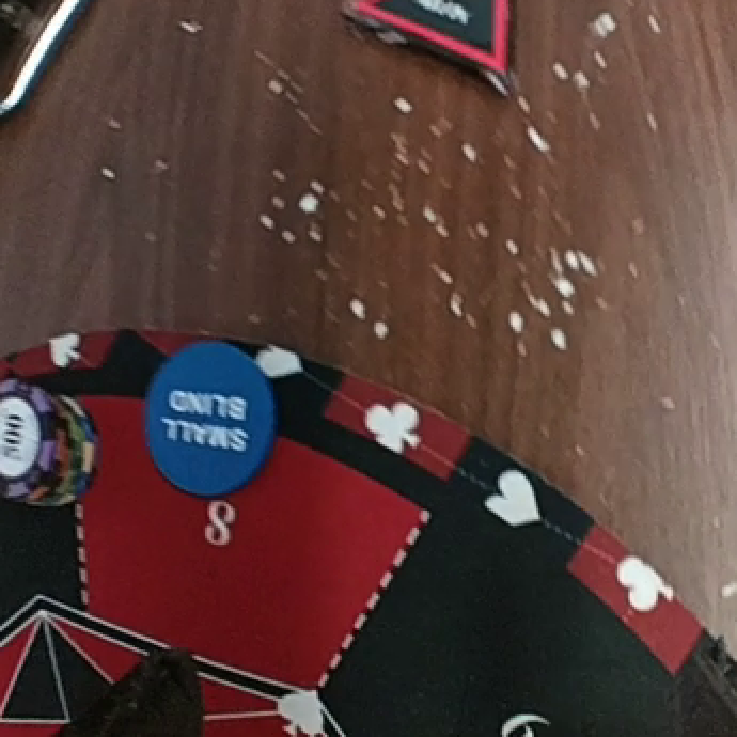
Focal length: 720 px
Prompt: Do you need to move left to be aligned with the blue disc?
A. Yes B. No
Response: A

Prompt: How far must the jaws travel forward to reach the level of the blue disc?
A. 12.4 cm B. 24.3 cm
Response: A

